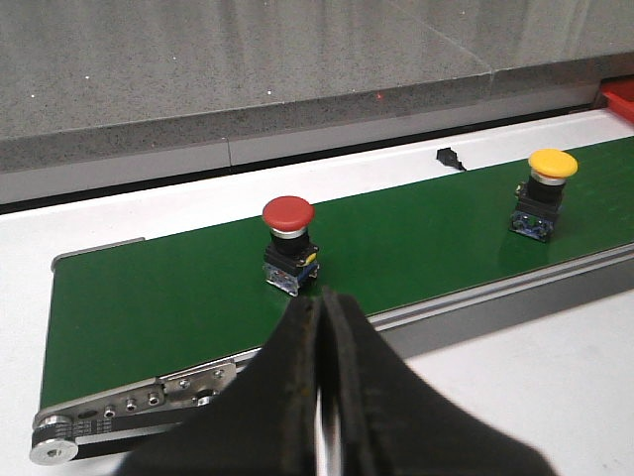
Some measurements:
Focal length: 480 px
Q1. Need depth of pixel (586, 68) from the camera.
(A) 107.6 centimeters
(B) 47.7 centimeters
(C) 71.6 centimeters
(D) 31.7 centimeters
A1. (C) 71.6 centimeters

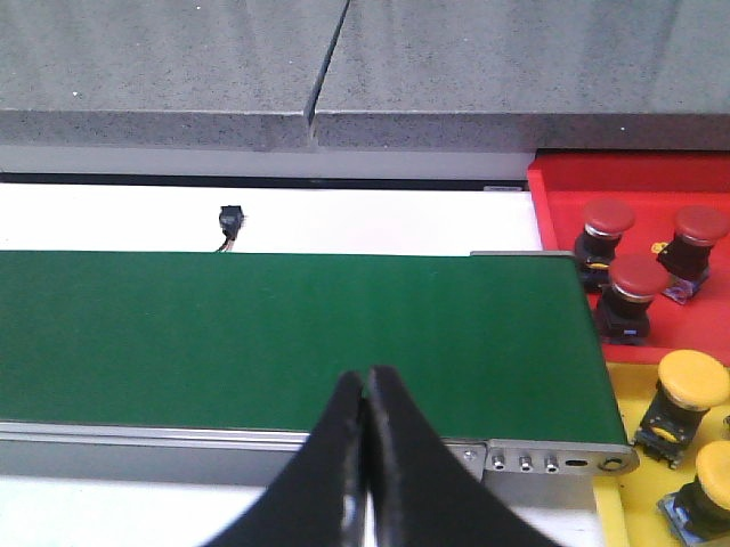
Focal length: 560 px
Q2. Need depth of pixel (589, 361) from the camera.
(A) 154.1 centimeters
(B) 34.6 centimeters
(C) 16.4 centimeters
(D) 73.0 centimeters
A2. (B) 34.6 centimeters

